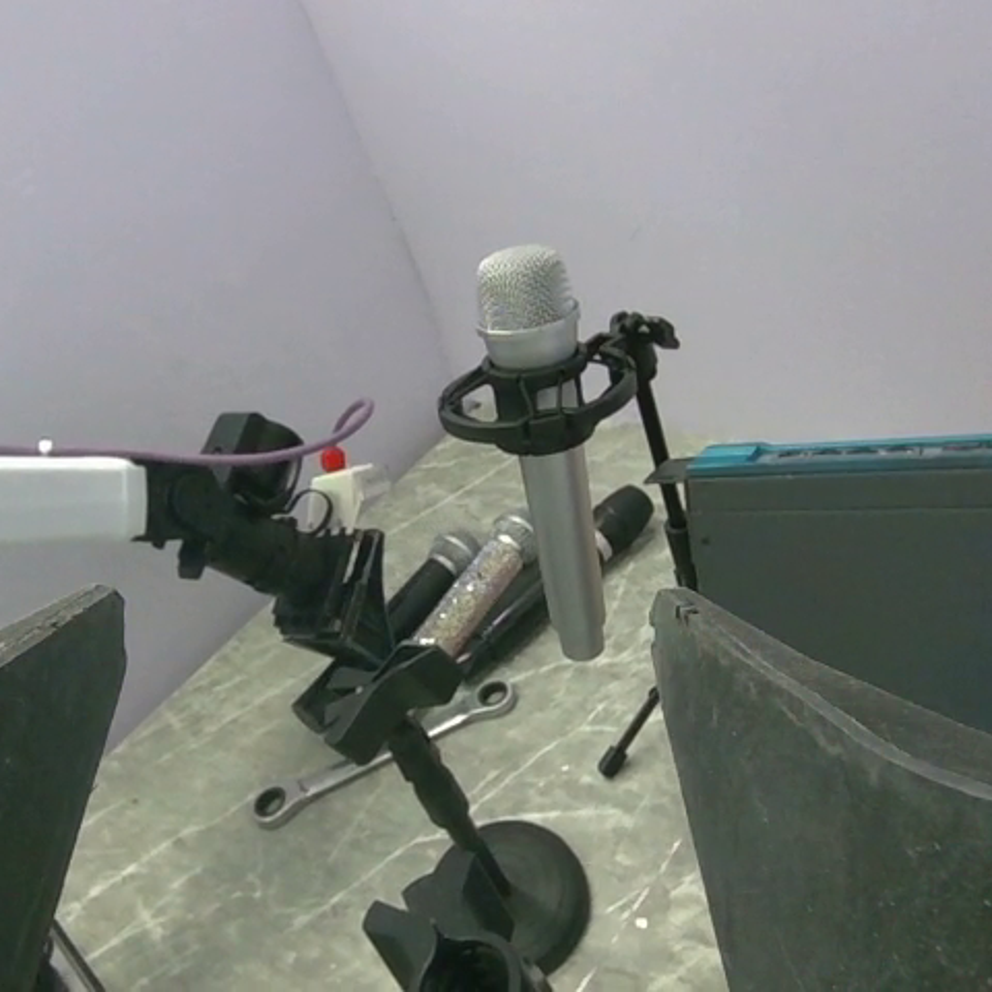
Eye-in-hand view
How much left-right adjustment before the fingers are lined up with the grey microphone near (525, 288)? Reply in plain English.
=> 5.4 cm to the right or so.
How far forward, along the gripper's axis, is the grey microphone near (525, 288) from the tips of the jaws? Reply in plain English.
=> That'd be 24.9 cm.
